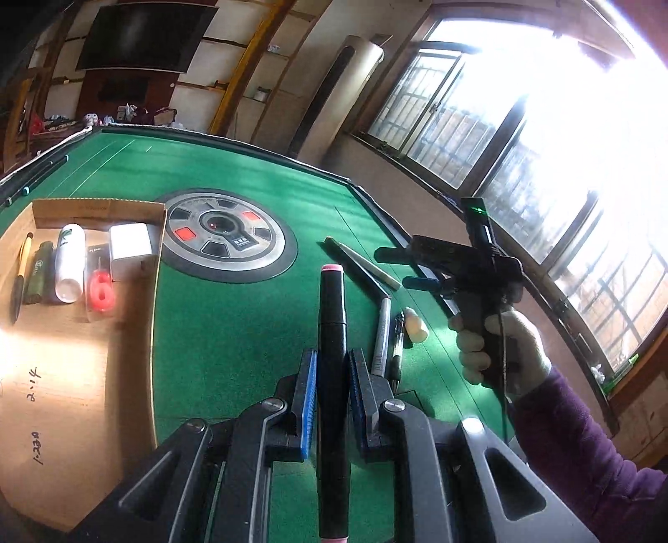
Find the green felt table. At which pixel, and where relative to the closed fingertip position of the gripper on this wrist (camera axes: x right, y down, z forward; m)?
[233,334], offset (-0.088, 0.007, 0.091)

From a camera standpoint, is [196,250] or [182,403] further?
[196,250]

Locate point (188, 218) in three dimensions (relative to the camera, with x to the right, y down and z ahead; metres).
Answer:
(-0.196, -0.097, 0.307)

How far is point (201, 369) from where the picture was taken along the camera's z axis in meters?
0.181

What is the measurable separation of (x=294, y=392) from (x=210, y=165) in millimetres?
552

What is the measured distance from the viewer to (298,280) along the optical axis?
1.067 feet

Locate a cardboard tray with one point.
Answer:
[62, 376]

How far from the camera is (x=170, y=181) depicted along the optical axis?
354 millimetres

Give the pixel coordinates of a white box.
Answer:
[130,251]

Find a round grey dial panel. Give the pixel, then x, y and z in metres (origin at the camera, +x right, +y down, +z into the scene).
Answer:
(224, 236), at (-0.140, -0.069, 0.317)

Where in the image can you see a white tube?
(70, 260)

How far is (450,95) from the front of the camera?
4.204ft

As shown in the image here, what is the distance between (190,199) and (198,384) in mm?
296

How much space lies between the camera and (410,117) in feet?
5.574

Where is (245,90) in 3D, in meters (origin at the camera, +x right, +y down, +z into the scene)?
(-0.736, -1.728, 1.656)

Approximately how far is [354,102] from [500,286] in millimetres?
2235

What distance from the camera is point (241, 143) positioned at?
640 mm

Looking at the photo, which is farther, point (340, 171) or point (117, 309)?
point (340, 171)

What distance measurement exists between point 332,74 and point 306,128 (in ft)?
1.790

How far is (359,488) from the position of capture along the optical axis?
161mm

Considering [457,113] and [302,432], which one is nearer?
[302,432]

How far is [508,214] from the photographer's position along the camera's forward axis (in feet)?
3.402
